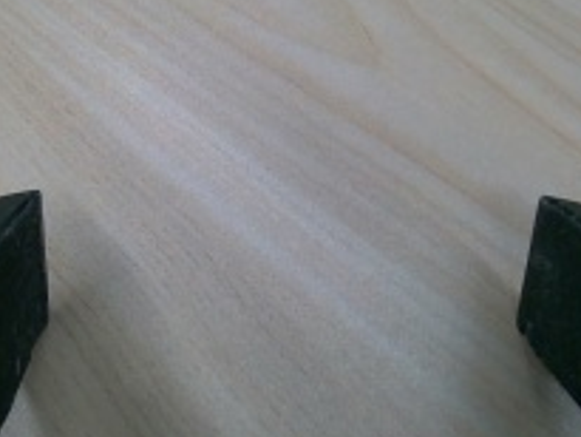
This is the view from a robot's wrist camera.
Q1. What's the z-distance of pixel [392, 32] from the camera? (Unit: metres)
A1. 0.134 m.

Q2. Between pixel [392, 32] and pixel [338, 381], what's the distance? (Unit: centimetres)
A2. 7.5 cm.

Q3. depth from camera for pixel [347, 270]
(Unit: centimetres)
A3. 10.9 cm.

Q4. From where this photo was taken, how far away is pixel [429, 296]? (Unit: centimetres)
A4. 10.9 cm.

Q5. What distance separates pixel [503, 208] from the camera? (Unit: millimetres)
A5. 118 mm.

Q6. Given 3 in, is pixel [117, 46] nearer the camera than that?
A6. Nope.

